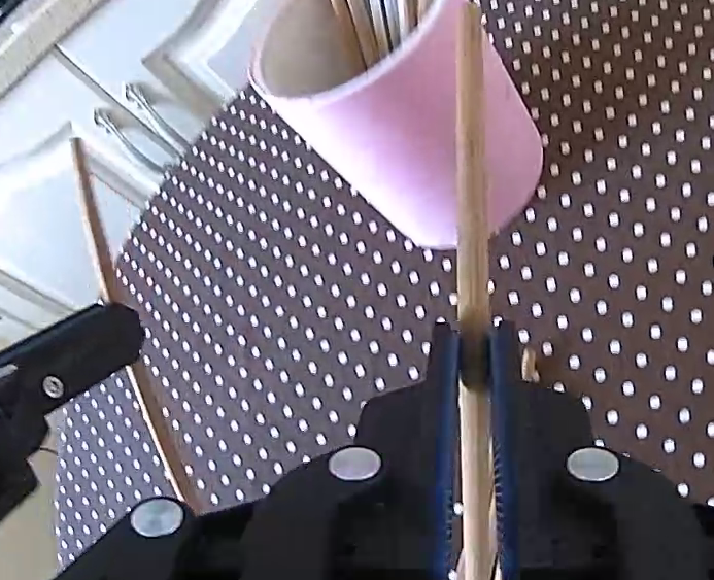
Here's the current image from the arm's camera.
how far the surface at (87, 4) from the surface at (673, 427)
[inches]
about 21.0 in
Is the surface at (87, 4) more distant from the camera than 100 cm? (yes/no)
no
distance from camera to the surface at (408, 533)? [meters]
about 0.074 m
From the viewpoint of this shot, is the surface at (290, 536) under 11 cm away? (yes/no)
yes
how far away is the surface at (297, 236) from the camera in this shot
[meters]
about 0.325 m
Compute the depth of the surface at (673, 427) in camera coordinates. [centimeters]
about 20.0 cm
